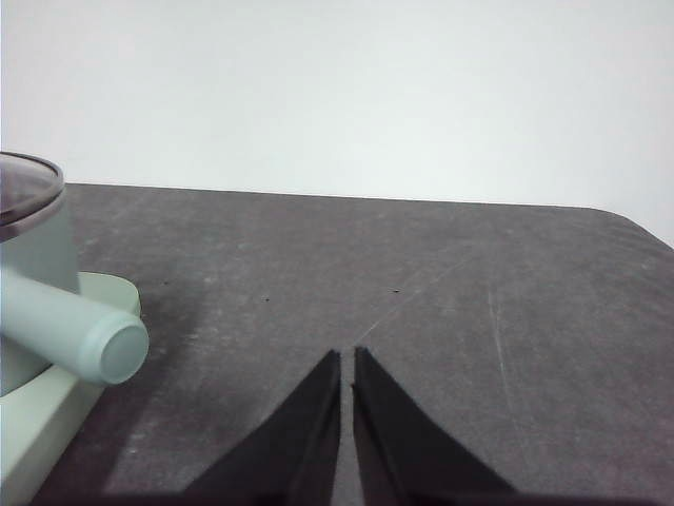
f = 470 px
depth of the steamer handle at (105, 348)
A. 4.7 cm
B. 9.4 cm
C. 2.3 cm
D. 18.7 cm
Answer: D
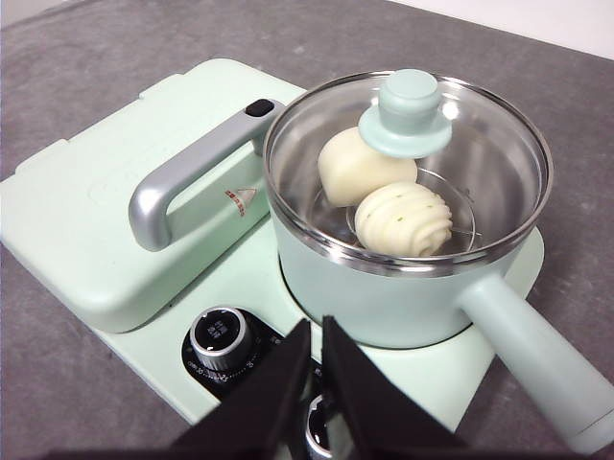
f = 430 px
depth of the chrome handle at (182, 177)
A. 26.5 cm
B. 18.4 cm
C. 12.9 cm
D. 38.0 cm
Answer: A
